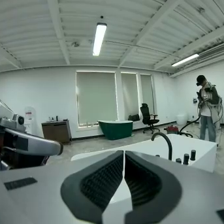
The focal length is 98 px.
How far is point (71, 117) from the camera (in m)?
3.349
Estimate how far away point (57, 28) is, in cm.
150.4
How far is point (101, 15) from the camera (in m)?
1.606
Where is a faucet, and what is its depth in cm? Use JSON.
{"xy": [170, 149], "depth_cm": 60.0}
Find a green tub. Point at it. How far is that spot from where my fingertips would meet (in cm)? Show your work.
Where the fingertips would meet: pixel (116, 148), depth ≈ 10.7 cm
Green tub: pixel (115, 128), depth ≈ 319.1 cm
Forward = object depth − fingertip depth = 319.1 − 10.7 = 308.4 cm
Right of the fingertips ≈ -22.8 cm
Down from the fingertips ≈ 81.2 cm
Total distance = √(forward² + right² + down²) = √(308.4² + (-22.8)² + 81.2²) = 319.7 cm
